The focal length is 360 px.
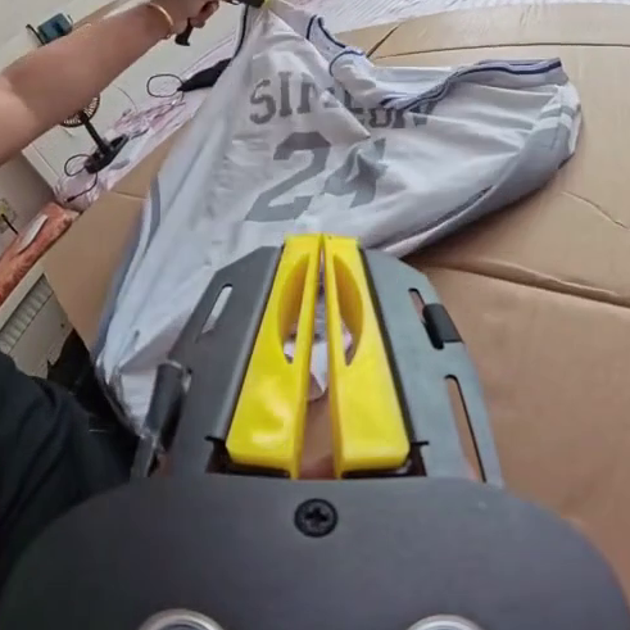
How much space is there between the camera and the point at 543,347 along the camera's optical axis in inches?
9.63

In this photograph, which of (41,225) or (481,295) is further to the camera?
(41,225)

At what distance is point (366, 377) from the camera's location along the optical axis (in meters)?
0.08

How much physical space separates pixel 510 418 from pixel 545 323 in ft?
0.27

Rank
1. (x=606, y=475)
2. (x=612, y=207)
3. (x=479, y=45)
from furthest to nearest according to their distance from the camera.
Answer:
(x=479, y=45) → (x=612, y=207) → (x=606, y=475)

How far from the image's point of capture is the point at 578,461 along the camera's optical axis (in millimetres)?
195

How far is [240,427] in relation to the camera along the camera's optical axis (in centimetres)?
6.9

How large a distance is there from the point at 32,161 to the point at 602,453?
1.85 m

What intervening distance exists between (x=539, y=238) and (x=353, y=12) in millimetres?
1404

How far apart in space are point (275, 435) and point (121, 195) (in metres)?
0.95

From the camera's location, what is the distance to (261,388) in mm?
76

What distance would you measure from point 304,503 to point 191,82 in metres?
1.60

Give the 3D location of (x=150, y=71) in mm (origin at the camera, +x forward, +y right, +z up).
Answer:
(1431, -853, 1189)

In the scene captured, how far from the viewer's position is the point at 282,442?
6.7cm

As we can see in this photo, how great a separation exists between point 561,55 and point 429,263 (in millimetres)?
495

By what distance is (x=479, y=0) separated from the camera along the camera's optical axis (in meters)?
0.76

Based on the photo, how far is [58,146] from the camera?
3.994 feet

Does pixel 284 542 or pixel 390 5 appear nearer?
pixel 284 542

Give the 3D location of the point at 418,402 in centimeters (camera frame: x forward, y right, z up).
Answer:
(7.2, 2.1, -1.8)

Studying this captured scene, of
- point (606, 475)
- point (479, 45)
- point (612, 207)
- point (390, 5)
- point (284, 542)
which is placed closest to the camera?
point (284, 542)

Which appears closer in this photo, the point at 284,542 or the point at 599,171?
the point at 284,542

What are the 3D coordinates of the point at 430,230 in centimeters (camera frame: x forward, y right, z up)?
(30.7, 10.4, 7.4)

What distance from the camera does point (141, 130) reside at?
113.7cm
